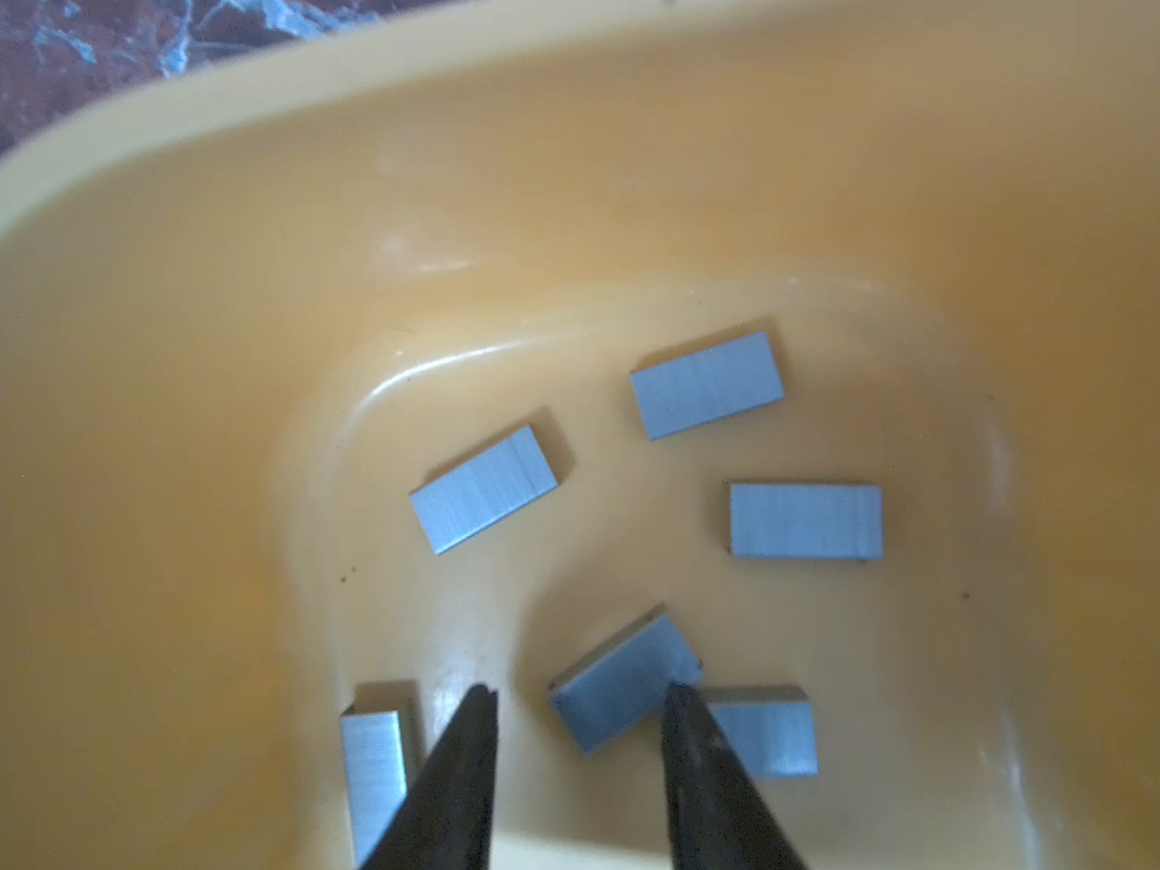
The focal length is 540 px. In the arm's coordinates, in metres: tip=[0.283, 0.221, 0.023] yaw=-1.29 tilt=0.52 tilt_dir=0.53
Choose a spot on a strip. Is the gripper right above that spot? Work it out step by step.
Strip: pixel (616, 682)
Going straight down, the gripper lands at: (573, 690)
Gap right in the image ≈ 0.009 m
Gap up in the image ≈ 0.001 m
Image right, in the arm's axes = (cos(yaw), sin(yaw)) = (cos(-1.29), sin(-1.29)) = (0.277, -0.961)
Image up, in the arm's axes = (-sin(yaw), cos(yaw)) = (0.961, 0.277)
Move = gap right * image right + gap up * image up = 0.009 * (0.277, -0.961) + 0.001 * (0.961, 0.277) = (0.003, -0.008) m
Goal = tip + move = (0.283, 0.221) + (0.003, -0.008) = (0.286, 0.213) m
Distance to move = sqrt(0.003^2 + (-0.008)^2) = 0.009 m
Lined up (within 0.02 m)? 0.009 < 0.02, so yes
